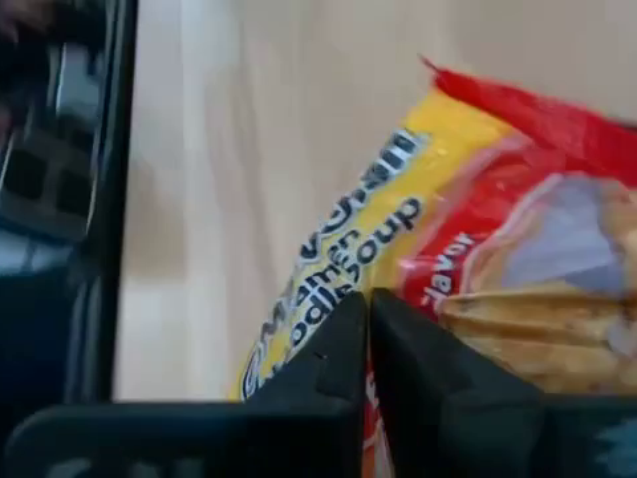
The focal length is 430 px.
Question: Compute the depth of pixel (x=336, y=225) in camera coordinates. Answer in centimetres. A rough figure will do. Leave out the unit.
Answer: 12

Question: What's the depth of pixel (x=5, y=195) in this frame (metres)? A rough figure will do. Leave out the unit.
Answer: 0.20

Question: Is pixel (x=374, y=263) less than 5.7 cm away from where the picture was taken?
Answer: no

